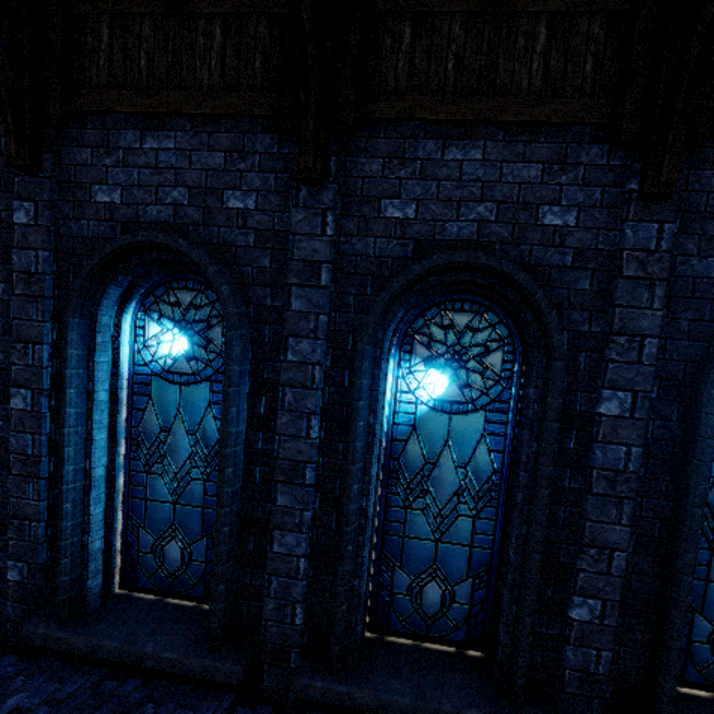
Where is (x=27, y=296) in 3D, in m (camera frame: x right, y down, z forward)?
(-3.44, -0.61, 5.30)

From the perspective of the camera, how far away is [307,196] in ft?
15.5

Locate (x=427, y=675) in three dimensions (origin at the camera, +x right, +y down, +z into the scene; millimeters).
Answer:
(704, 3171, 4485)

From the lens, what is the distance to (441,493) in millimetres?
4906

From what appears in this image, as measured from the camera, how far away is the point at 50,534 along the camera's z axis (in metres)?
5.34

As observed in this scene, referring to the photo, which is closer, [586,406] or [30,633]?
[586,406]

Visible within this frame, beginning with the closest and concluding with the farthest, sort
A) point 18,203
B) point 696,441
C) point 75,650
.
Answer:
point 696,441 < point 75,650 < point 18,203

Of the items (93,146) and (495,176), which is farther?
(93,146)

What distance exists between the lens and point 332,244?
4706 millimetres

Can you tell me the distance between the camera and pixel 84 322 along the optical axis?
16.8 feet

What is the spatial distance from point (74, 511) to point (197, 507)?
1217 mm

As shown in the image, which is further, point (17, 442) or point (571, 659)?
point (17, 442)

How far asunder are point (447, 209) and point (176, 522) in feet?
14.6

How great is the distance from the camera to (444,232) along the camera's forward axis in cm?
454

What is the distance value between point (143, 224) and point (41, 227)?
1.10 m

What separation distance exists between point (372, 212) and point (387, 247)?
0.35 m

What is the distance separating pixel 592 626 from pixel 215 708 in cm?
386

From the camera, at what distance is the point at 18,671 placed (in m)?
5.11

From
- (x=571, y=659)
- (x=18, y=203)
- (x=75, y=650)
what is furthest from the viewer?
(x=18, y=203)

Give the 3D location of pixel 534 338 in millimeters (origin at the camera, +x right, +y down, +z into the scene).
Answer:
(1617, -153, 4328)

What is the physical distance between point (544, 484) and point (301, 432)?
7.62ft

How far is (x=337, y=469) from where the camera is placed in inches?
186

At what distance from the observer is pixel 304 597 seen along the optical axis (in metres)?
4.75
